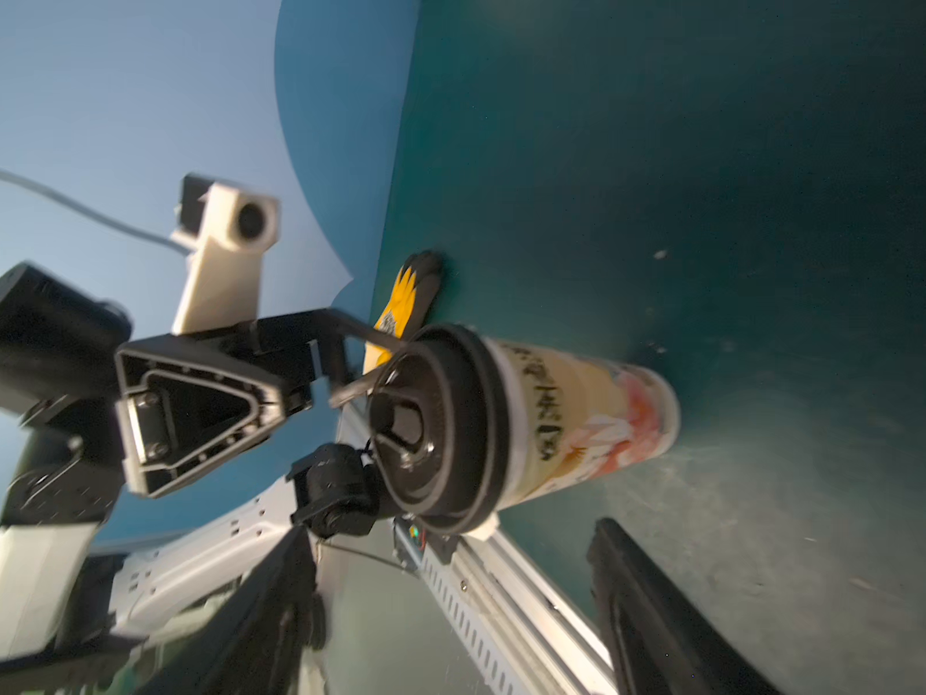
Query: how far forward along the approach axis is the black lid relative to the finger tips
[cm] Round it.
Result: Still 7 cm.
